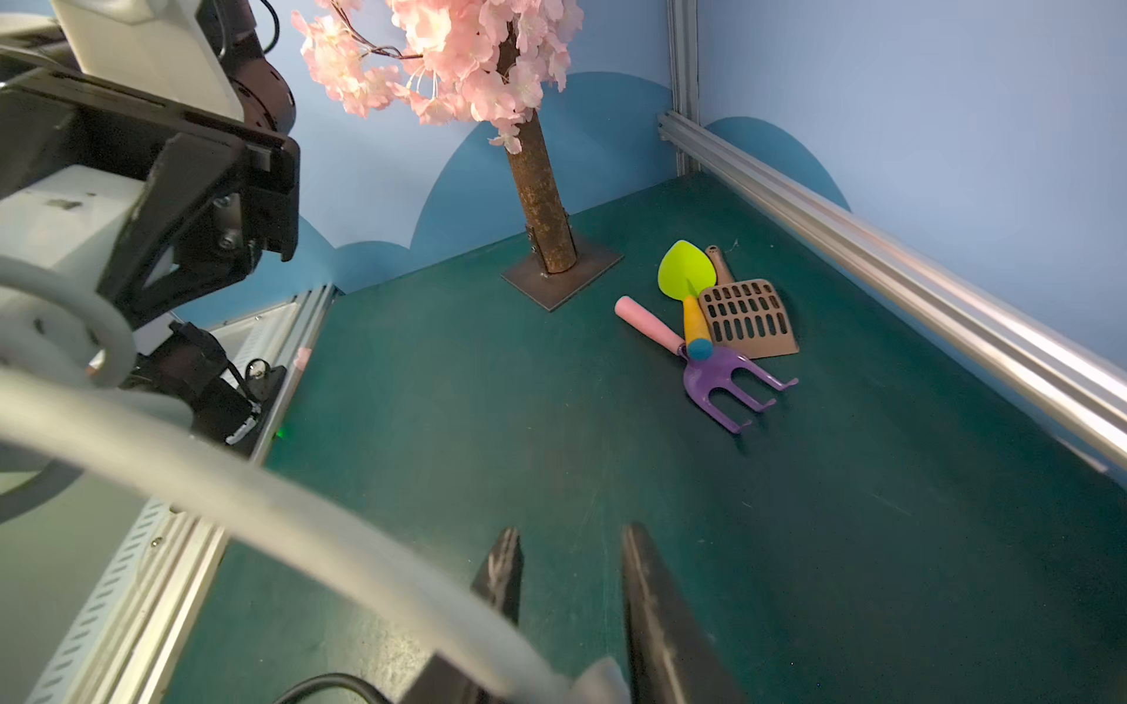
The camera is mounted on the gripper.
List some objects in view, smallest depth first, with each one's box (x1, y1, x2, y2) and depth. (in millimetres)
1. pink artificial blossom tree: [292, 0, 583, 273], 385 mm
2. purple toy rake: [615, 296, 798, 434], 402 mm
3. brown slotted scoop: [699, 245, 799, 359], 429 mm

